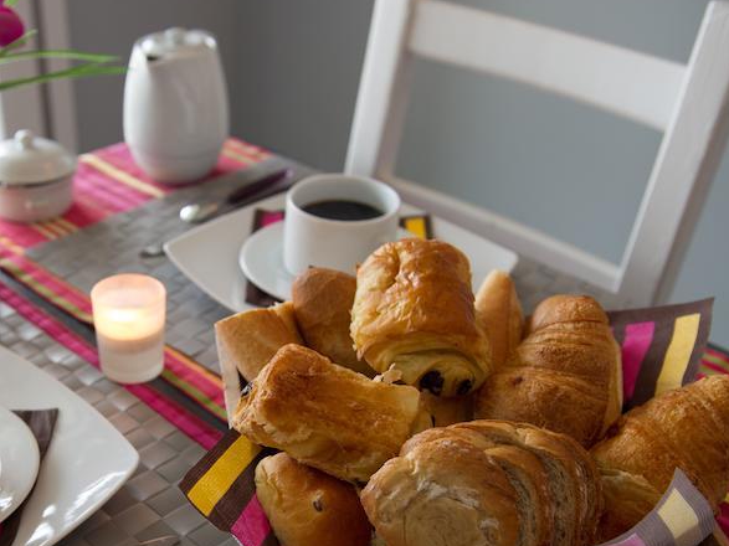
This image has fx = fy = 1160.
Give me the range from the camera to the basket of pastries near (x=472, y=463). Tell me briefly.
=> Estimated at 524 mm.
